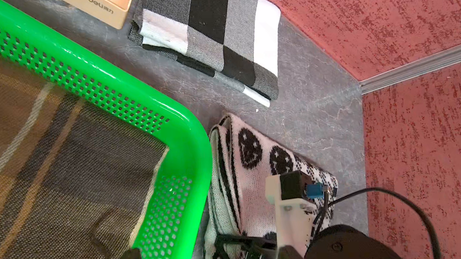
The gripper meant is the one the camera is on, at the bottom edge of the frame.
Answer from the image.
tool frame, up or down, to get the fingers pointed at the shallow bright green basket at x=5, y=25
Up
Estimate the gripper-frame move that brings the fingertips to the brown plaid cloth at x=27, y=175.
Left 0.178 metres, down 0.044 metres, forward 0.111 metres
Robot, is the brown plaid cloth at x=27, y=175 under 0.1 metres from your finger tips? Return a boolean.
False
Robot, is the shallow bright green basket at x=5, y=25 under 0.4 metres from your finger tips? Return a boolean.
True
